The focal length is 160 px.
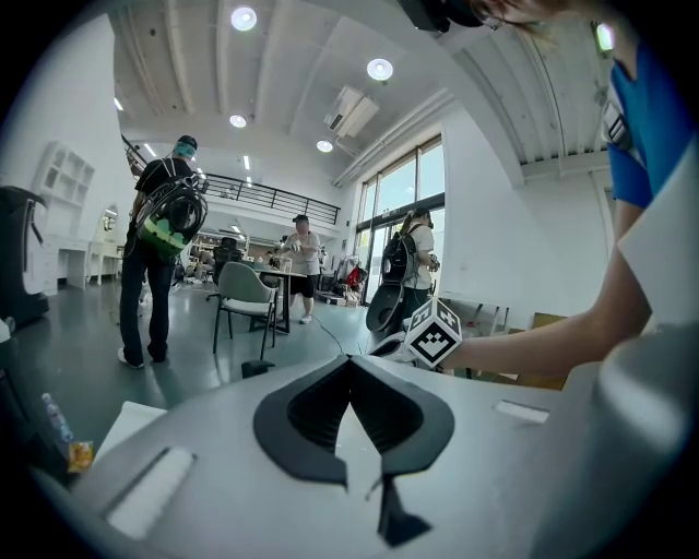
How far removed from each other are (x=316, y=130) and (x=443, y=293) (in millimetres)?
6159

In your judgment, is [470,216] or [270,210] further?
[270,210]

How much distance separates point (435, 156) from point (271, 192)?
17.290 feet

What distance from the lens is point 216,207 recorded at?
14.491 ft

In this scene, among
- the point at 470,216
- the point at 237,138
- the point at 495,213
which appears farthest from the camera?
the point at 237,138

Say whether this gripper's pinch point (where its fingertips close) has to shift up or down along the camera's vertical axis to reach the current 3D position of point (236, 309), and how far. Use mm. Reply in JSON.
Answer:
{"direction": "down", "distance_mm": 245}

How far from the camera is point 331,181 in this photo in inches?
243.68

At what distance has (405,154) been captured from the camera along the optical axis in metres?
3.94

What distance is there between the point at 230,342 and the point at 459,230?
3428mm

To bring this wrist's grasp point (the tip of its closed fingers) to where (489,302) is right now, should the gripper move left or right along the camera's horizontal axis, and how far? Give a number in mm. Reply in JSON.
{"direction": "right", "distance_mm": 1946}

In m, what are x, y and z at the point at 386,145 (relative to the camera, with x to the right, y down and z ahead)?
(1.140, -3.704, 4.001)

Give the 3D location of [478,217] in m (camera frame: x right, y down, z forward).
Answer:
(2.010, -0.850, 2.044)

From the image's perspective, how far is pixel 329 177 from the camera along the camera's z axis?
610.0 centimetres

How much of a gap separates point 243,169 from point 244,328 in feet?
19.38

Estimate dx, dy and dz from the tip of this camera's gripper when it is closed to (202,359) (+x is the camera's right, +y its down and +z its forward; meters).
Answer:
(-1.150, 0.633, 0.860)

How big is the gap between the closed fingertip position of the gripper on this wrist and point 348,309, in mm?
4090

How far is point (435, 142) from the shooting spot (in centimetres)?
311.4

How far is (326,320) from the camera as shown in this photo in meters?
2.87

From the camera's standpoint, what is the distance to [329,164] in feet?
19.44

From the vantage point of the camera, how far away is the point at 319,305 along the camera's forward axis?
4079 millimetres

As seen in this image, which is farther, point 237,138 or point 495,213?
point 237,138

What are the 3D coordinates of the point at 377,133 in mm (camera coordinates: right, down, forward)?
(974, -4447, 4262)

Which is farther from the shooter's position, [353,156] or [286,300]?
[353,156]

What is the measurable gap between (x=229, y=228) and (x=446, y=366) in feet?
25.00

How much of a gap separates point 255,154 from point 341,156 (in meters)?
3.24

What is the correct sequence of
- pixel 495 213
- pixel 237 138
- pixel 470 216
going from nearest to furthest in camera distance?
pixel 495 213 < pixel 470 216 < pixel 237 138

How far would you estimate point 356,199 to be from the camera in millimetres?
5649
